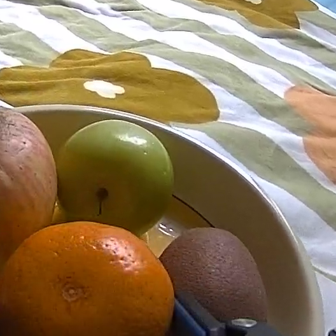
Who is nearer to the camera, pixel (189, 334) or the kiwi seen at (216, 268)?
pixel (189, 334)
How far away does the green apple seen at (115, 176) sit from the point where this was shot? Roughly is fine.
about 20 centimetres
Tell me which of pixel (42, 99) and the cream bowl seen at (288, 285) is more distant from the lens.
pixel (42, 99)
